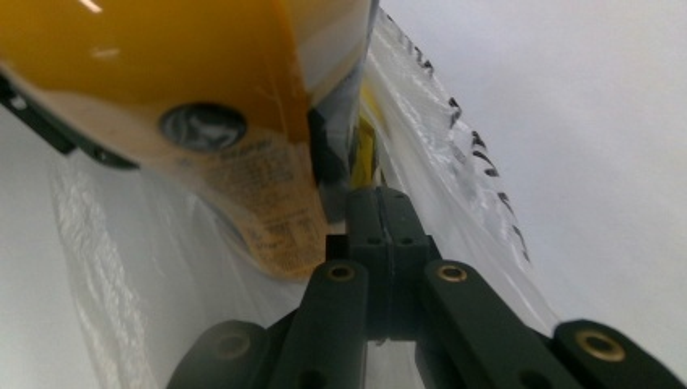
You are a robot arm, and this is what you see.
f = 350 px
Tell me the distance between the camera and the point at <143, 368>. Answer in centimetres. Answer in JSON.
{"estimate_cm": 12.8}
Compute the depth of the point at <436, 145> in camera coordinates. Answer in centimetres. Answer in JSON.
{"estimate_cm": 17.5}
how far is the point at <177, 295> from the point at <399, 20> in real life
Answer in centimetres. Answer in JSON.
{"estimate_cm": 19.1}
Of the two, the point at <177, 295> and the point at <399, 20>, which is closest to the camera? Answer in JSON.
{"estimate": "point at <177, 295>"}
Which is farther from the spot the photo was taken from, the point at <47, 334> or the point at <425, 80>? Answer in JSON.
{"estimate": "point at <425, 80>"}
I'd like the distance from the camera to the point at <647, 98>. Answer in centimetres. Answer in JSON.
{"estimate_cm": 18.3}
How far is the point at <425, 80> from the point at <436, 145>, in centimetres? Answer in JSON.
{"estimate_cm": 4.2}
